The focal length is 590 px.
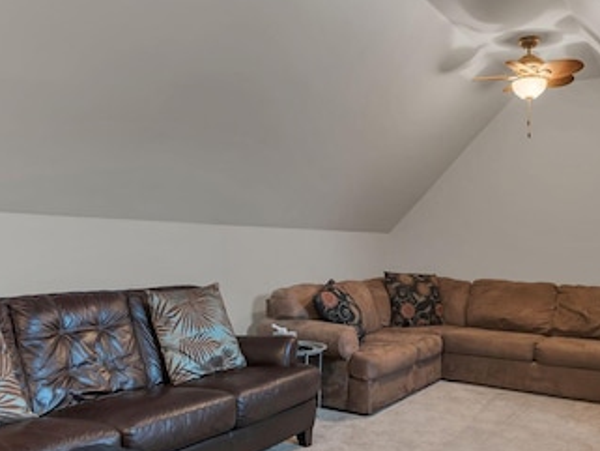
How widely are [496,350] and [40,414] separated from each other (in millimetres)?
3470

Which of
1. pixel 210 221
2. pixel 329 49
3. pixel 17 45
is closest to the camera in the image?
pixel 17 45

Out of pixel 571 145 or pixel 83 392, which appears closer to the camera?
pixel 83 392

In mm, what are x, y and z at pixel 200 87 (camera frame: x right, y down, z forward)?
(-512, -725, 3259)

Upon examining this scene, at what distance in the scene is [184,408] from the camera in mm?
2681

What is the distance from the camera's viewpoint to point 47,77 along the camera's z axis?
273cm

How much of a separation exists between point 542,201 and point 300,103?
2.99 meters

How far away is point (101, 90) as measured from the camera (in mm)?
2937

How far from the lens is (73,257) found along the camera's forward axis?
3547 millimetres

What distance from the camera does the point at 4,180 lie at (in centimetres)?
307

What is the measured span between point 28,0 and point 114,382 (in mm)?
1774

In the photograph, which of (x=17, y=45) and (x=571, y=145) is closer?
(x=17, y=45)

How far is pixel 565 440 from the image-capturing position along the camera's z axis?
3.44 metres

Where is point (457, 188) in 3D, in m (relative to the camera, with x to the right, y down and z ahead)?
(1.67, -0.39, 6.12)

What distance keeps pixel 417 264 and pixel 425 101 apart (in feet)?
7.18

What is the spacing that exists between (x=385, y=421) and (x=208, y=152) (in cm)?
212

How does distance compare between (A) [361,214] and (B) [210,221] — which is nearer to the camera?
(B) [210,221]

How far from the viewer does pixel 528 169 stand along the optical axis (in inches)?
223

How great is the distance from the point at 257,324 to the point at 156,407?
210 cm

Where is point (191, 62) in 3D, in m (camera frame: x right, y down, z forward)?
(-0.53, -0.81, 3.09)

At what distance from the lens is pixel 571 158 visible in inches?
213

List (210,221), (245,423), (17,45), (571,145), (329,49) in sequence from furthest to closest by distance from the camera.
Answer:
(571,145) > (210,221) > (329,49) > (245,423) > (17,45)

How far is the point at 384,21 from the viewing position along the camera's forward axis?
3.66 metres
